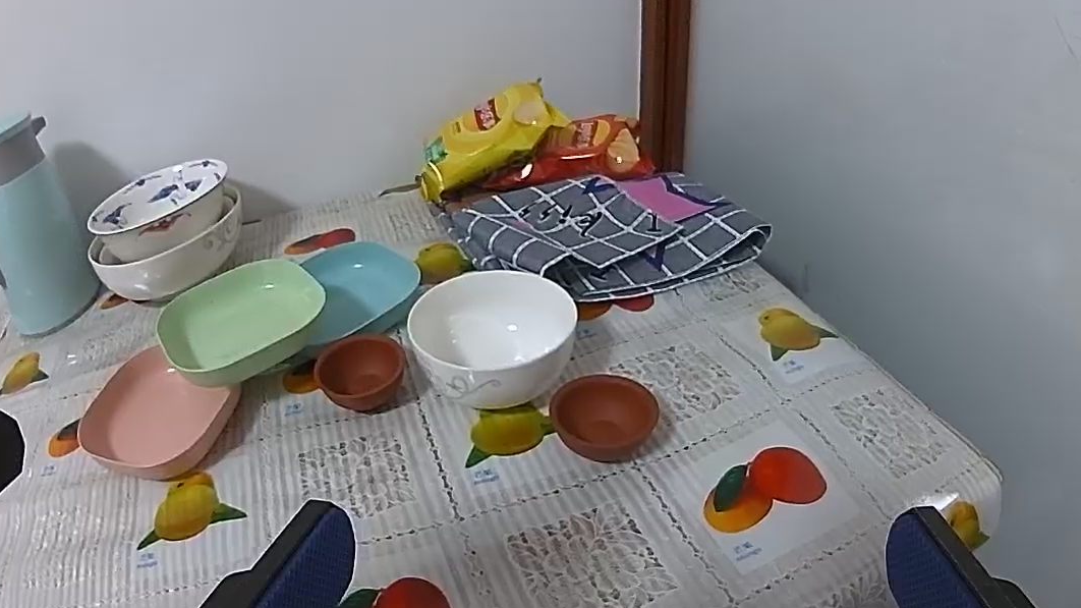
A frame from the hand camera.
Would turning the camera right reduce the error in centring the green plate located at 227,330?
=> no
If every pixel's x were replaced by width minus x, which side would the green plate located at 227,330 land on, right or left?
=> right
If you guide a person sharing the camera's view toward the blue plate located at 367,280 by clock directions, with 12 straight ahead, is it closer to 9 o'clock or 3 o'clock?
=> 9 o'clock
